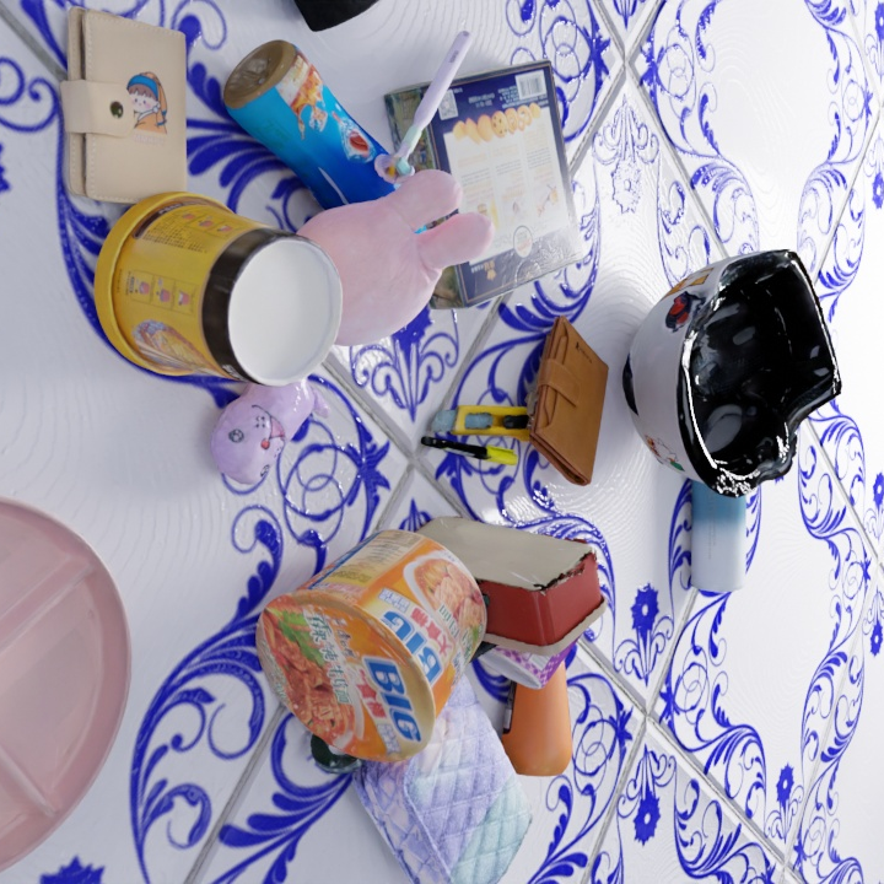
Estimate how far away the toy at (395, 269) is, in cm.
81.5
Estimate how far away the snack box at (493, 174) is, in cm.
96.5
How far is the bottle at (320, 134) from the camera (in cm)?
82.7
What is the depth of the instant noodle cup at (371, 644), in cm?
83.3
